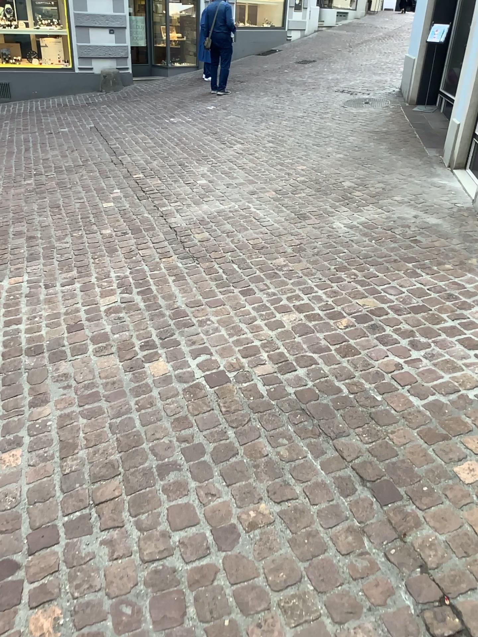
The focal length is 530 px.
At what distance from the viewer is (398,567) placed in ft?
4.94

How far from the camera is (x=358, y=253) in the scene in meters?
3.38

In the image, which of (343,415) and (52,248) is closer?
(343,415)

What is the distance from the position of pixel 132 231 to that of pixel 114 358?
1.68 meters

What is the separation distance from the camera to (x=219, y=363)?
244 cm

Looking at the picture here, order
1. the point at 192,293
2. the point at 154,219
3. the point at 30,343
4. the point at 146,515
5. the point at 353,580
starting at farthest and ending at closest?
the point at 154,219 → the point at 192,293 → the point at 30,343 → the point at 146,515 → the point at 353,580

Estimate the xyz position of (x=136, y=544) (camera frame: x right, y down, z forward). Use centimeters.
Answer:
(-31, 72, 163)

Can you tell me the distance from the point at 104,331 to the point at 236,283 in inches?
31.8

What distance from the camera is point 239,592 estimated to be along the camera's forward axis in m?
1.48

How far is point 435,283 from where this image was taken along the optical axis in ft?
9.82

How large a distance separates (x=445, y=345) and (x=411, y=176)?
2806mm

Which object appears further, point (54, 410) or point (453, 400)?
point (54, 410)

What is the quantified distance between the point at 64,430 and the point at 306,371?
1.04 metres

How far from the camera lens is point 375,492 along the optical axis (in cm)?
174

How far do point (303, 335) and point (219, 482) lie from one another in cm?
97

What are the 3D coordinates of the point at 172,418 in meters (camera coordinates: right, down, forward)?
(-0.27, 0.43, 2.13)

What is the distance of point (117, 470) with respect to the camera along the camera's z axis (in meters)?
1.90

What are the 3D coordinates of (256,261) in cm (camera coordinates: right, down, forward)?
(12, -32, 335)

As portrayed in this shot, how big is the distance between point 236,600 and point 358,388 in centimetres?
102

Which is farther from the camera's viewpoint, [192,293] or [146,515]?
[192,293]

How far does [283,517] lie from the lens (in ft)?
5.50

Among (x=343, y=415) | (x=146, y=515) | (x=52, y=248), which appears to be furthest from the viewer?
(x=52, y=248)

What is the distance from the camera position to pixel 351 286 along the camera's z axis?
3.00m
